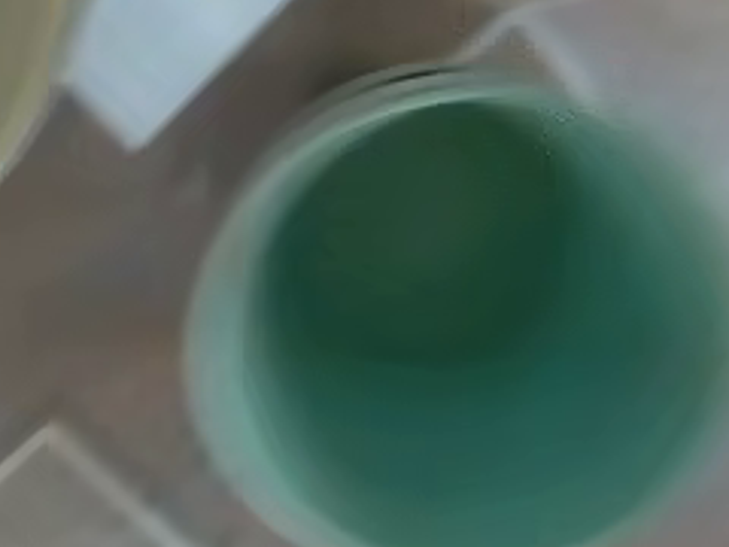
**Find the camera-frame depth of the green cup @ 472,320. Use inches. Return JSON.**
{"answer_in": 9.5}

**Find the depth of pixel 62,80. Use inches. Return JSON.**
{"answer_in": 9.9}

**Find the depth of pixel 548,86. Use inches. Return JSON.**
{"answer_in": 10.5}

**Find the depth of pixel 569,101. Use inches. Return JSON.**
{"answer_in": 10.5}

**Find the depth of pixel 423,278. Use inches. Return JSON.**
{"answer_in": 9.7}

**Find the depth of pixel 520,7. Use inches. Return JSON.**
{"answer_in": 10.2}

